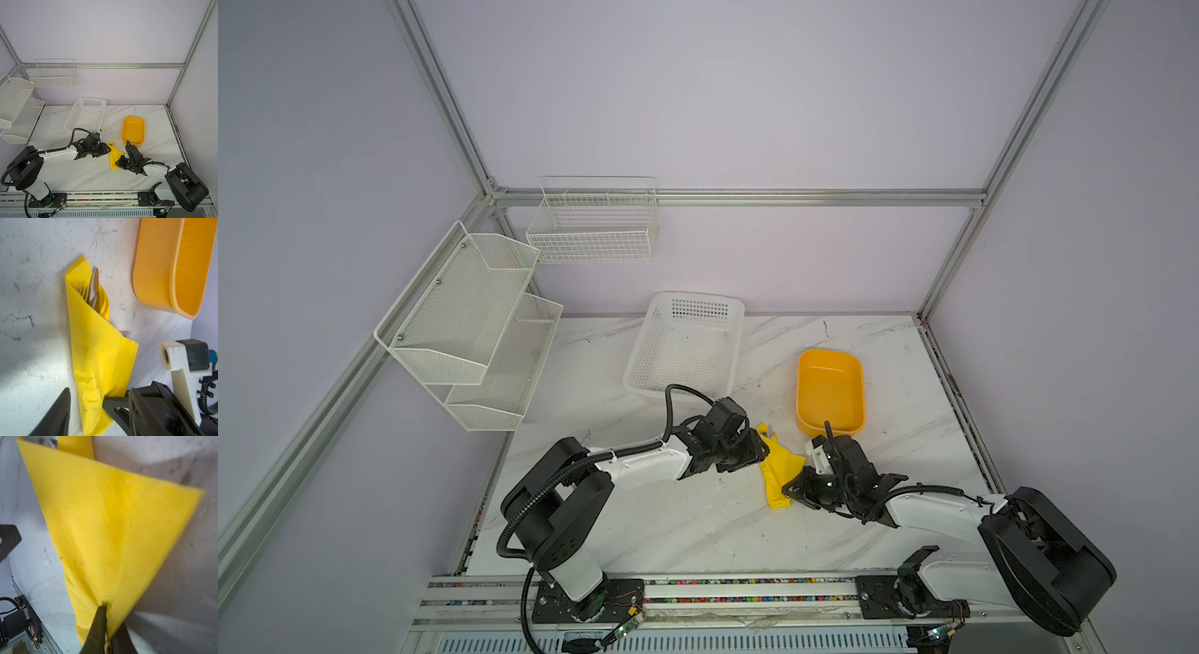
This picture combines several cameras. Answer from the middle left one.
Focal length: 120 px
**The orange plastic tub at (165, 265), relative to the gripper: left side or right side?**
Going by the photo, right.

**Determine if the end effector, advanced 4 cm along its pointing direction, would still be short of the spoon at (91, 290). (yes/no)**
yes

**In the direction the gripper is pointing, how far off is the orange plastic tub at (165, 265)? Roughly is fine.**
0.09 m from the fingertips.

